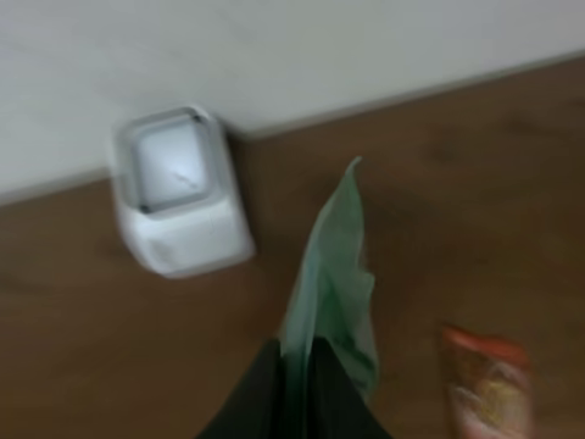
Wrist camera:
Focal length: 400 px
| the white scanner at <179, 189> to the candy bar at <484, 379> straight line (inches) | 10.5 |
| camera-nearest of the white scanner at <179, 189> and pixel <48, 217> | white scanner at <179, 189> |
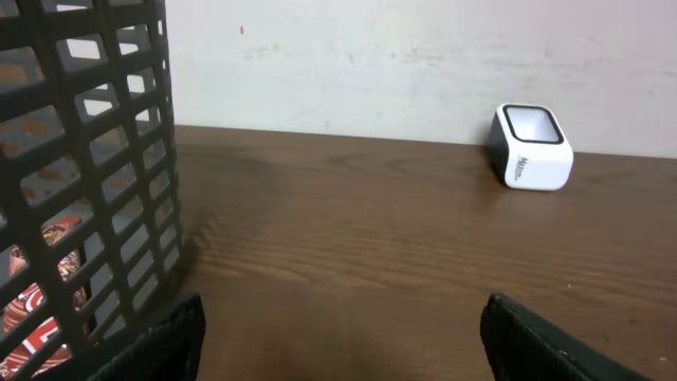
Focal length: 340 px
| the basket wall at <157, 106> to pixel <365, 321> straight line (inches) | 8.8 |
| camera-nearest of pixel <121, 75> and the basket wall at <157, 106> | pixel <121, 75> |
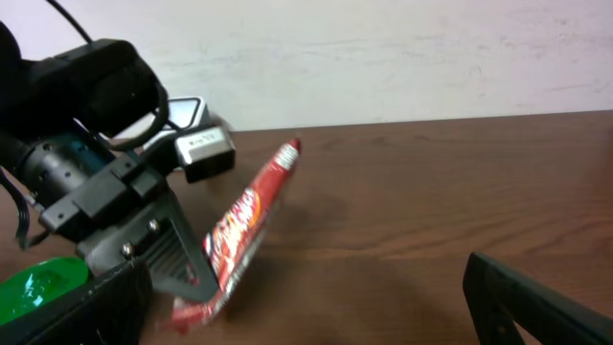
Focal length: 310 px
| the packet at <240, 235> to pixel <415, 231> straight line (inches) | 8.0 |
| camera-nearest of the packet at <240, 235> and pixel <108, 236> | pixel <108, 236> |
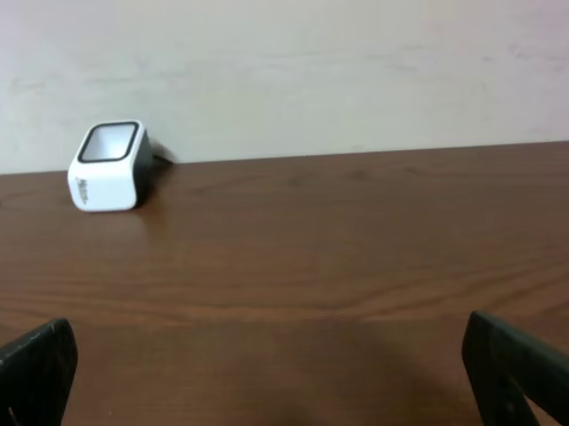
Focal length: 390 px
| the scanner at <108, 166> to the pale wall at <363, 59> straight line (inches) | 14.6 |
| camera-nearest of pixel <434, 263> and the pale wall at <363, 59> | pixel <434, 263> |
